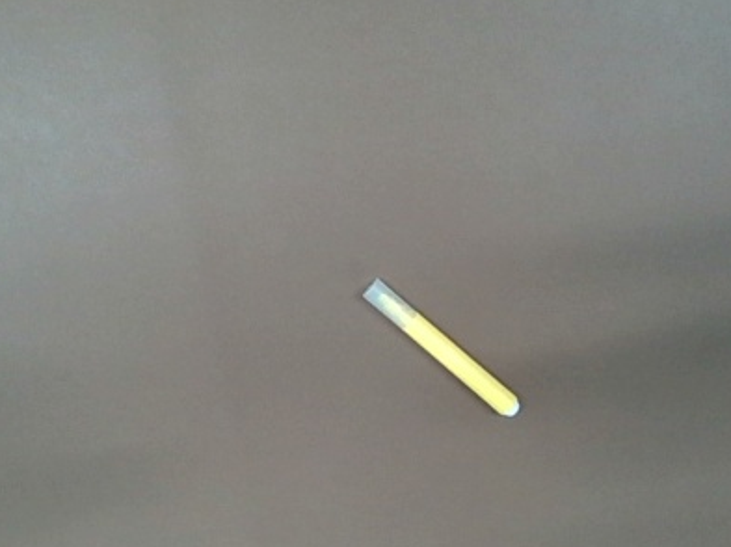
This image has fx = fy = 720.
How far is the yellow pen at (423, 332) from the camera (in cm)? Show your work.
Real span ~ 13.7 cm
Endpoints: (368, 285), (518, 413)
Span in pixels = sqrt((518 - 368)**2 + (413 - 285)**2) = 197 px
Distance from the camera = focal length * real span / span in pixels = 720 * 13.7 / 197 = 50.1 cm
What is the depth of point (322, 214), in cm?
47.6
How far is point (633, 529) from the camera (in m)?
0.525
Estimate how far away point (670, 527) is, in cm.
52.5
